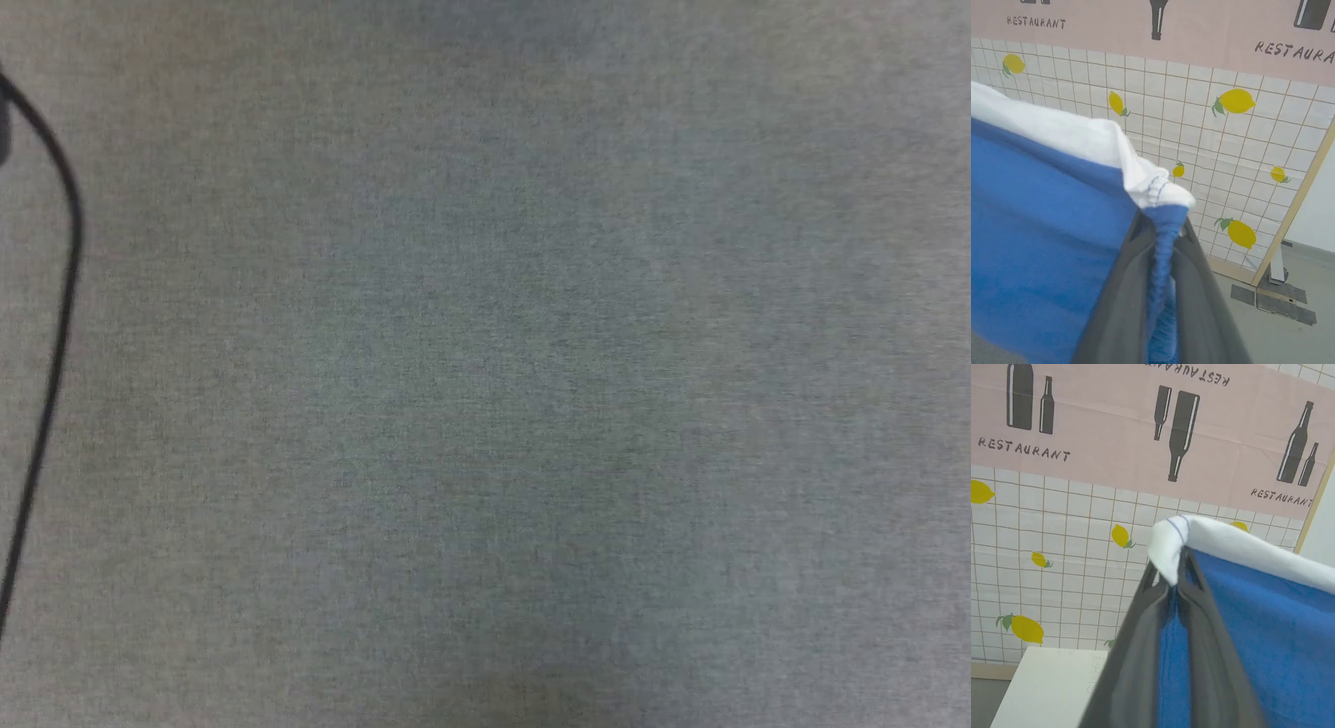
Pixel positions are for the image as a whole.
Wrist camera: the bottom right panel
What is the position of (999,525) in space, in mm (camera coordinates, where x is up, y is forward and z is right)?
(45, 555, -339)

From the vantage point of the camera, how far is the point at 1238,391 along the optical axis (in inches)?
19.59

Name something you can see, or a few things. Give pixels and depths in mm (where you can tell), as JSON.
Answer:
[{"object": "backdrop panel", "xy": [991, 541], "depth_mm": 568}, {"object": "white box", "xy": [1052, 687], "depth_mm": 605}, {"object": "garment", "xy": [1320, 647]}]

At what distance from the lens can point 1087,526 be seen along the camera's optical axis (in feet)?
1.89

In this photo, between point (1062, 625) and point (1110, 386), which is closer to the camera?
point (1110, 386)

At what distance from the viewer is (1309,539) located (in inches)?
33.11

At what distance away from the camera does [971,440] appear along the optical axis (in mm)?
480

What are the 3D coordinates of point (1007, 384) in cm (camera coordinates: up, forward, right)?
(29.9, 45.0, -27.0)

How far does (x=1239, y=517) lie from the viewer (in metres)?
0.61

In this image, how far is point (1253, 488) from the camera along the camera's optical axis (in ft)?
1.91

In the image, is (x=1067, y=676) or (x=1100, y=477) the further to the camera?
(x=1067, y=676)

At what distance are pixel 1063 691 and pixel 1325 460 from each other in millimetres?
839

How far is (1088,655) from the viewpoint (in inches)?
27.96

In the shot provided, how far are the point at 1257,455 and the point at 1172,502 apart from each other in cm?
22.2

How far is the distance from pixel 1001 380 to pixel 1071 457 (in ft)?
0.58

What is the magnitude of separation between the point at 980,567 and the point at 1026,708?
333mm

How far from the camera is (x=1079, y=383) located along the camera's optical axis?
46.2 centimetres
